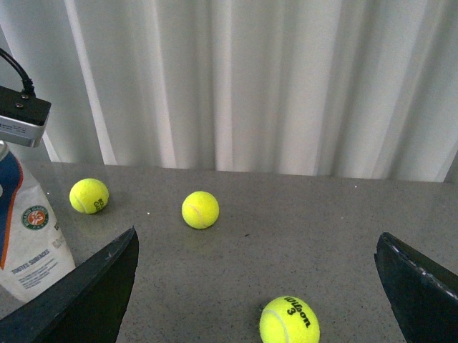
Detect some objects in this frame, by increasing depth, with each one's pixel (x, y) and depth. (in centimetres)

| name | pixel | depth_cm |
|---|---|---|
| yellow tennis ball | [287, 319] | 31.0 |
| yellow tennis ball | [200, 209] | 50.2 |
| yellow tennis ball | [89, 196] | 54.2 |

